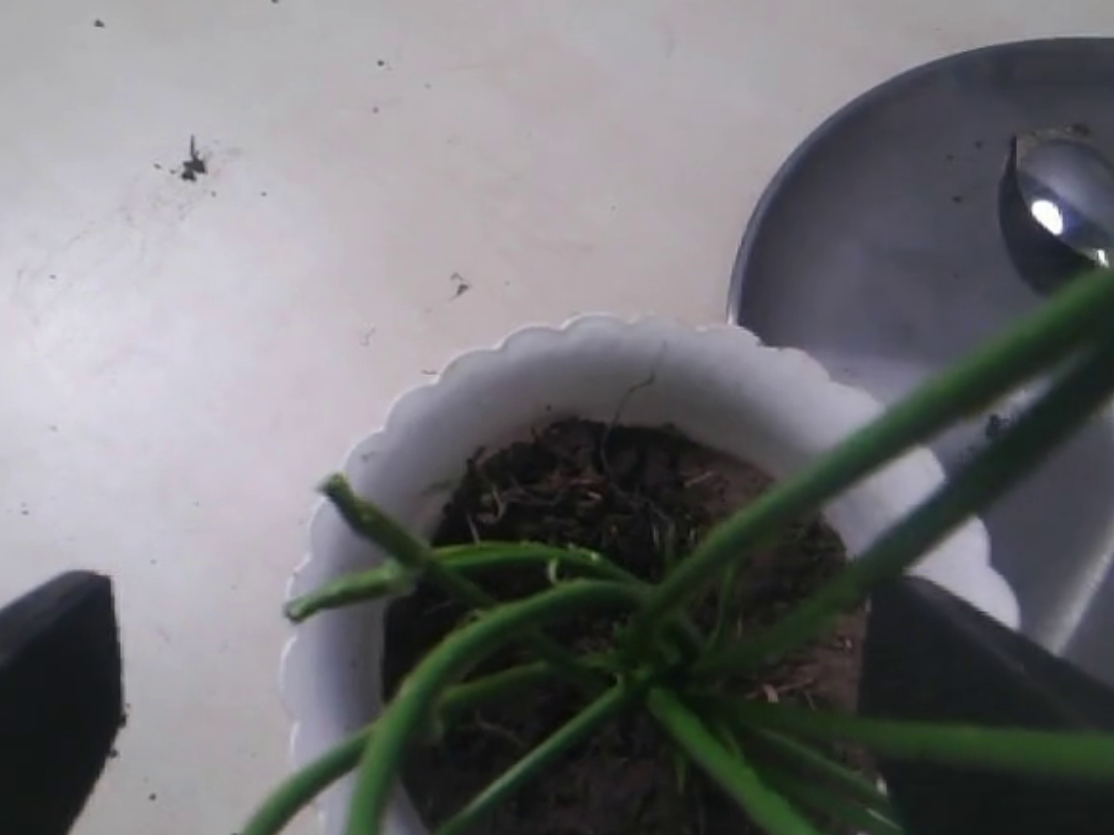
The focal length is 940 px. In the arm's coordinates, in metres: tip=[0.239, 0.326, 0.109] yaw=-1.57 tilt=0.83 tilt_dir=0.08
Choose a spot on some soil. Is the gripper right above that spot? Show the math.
Soil: at (562, 524)
Going straight down, the gripper lands at: (522, 720)
Error right in the picture ≈ 0.009 m
Error up in the picture ≈ 0.034 m
Picture right, in the arm's axes = (cos(yaw), sin(yaw)) = (cos(-1.57), sin(-1.57)) = (0.001, -1.000)
Picture up, in the arm's axes = (-sin(yaw), cos(yaw)) = (1.000, 0.001)
Move = error right × picture right + error up × picture up = 0.009 × (0.001, -1.000) + 0.034 × (1.000, 0.001) = (0.034, -0.009) m
Target = tip + move = (0.239, 0.326) + (0.034, -0.009) = (0.273, 0.317) m
Length of the move = √(0.034² + (-0.009)²) = 0.035 m
Lined up (within 0.02 m)? 0.035 ≥ 0.02, so no
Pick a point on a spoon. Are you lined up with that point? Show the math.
Spoon: at (1059, 207)
Going straight down, the gripper lands at: (522, 720)
Error right in the picture ≈ 0.161 m
Error up in the picture ≈ 0.157 m
Picture right, in the arm's axes = (cos(yaw), sin(yaw)) = (cos(-1.57), sin(-1.57)) = (0.001, -1.000)
Picture up, in the arm's axes = (-sin(yaw), cos(yaw)) = (1.000, 0.001)
Move = error right × picture right + error up × picture up = 0.161 × (0.001, -1.000) + 0.157 × (1.000, 0.001) = (0.157, -0.161) m
Target = tip + move = (0.239, 0.326) + (0.157, -0.161) = (0.396, 0.165) m
Length of the move = √(0.157² + (-0.161)²) = 0.225 m
Lined up (within 0.02 m)? 0.225 ≥ 0.02, so no
